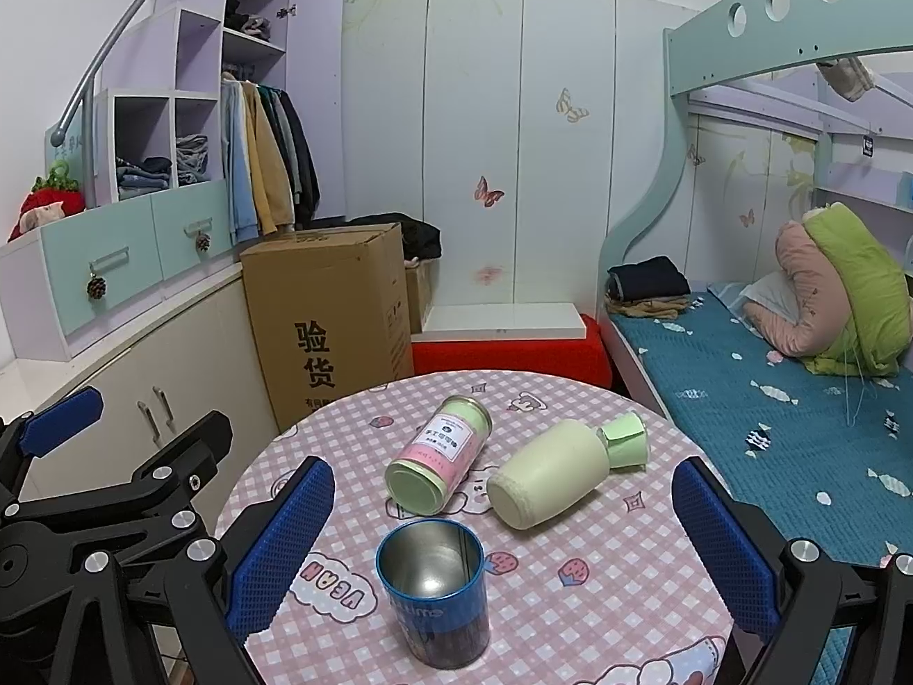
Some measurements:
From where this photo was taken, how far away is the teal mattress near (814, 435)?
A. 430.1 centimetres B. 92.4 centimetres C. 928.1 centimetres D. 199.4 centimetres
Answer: B
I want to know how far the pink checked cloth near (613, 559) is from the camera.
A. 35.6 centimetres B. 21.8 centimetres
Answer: A
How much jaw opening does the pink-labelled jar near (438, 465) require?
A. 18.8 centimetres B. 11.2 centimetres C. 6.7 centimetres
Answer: C
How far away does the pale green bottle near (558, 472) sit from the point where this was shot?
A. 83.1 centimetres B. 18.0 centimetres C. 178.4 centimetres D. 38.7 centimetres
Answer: D
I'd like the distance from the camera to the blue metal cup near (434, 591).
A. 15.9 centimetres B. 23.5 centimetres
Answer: B
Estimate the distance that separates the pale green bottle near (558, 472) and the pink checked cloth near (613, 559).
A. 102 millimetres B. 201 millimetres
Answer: A
